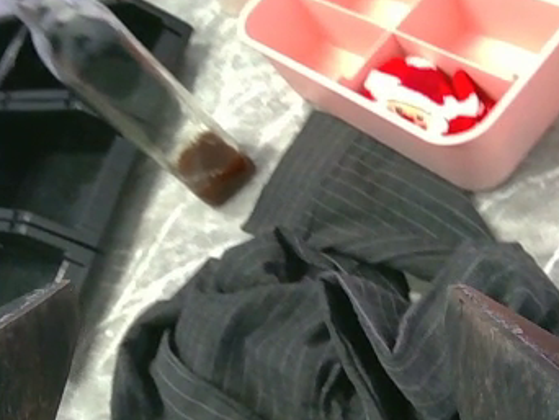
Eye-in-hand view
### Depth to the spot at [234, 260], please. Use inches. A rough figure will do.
About 17 inches

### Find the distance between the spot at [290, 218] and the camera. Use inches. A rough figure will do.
About 19 inches

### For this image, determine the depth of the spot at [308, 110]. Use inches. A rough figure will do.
About 22 inches

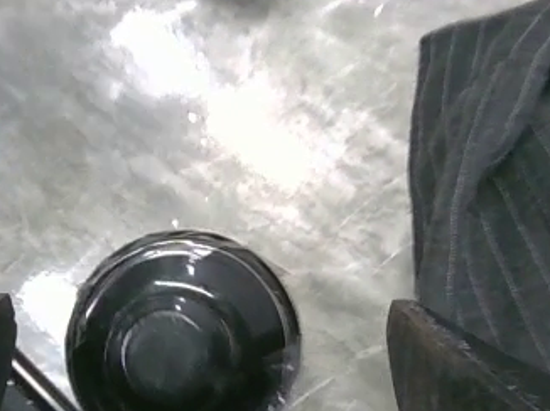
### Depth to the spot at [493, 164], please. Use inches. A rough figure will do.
About 9 inches

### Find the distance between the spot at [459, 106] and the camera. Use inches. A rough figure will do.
About 10 inches

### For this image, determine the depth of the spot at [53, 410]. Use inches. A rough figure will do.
About 10 inches

